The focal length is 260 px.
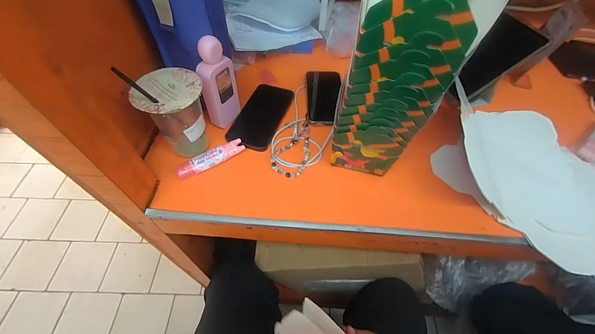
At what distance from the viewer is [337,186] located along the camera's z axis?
430 millimetres

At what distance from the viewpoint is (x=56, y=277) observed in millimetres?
1105

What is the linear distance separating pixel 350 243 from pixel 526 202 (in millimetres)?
272

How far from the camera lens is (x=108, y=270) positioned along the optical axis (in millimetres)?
1121

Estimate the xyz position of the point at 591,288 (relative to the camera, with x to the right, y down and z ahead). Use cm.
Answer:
(91.9, 38.1, 82.8)

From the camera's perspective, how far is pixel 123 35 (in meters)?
0.371

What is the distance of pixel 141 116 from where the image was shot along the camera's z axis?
1.393ft

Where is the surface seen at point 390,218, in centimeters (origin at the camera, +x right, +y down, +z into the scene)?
(14.1, 7.8, 40.0)

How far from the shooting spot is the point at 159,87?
0.359 meters

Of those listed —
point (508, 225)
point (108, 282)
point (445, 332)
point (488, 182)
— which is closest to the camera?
point (508, 225)

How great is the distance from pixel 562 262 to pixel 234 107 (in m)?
0.531

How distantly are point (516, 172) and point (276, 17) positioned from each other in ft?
1.838

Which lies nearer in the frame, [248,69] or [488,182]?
[488,182]

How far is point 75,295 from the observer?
3.505 feet

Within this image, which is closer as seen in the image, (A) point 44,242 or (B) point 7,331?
(B) point 7,331

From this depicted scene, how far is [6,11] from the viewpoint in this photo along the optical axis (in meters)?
0.191

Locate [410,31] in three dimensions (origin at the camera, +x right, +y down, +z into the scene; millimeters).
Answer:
(99, -119, 232)

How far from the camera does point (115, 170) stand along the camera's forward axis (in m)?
0.315

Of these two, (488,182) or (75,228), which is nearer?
(488,182)

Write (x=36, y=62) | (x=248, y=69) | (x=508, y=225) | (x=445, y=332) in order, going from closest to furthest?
1. (x=36, y=62)
2. (x=508, y=225)
3. (x=248, y=69)
4. (x=445, y=332)

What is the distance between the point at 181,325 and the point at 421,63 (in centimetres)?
119.9

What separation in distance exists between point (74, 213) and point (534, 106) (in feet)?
5.590

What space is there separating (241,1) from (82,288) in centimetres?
125.3
